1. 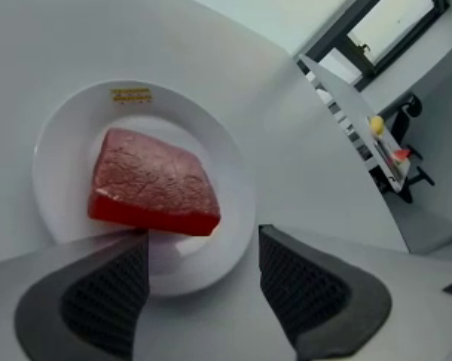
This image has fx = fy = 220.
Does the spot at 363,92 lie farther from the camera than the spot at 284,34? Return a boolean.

true

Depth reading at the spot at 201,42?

approx. 304 millimetres

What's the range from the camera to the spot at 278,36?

approx. 973 millimetres

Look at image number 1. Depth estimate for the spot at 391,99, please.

approx. 1507 millimetres

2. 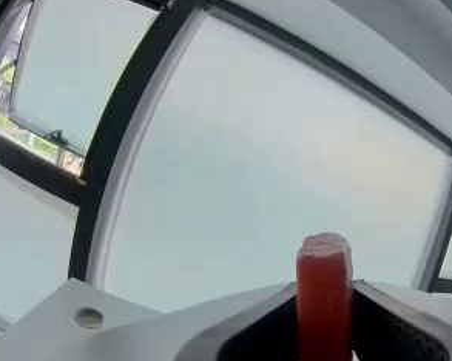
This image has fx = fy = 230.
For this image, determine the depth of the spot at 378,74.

approx. 758 millimetres

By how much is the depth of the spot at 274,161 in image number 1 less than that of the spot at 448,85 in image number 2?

291 millimetres

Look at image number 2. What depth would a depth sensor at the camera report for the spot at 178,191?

approx. 946 millimetres

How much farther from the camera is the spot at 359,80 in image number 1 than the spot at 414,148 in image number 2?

694 millimetres

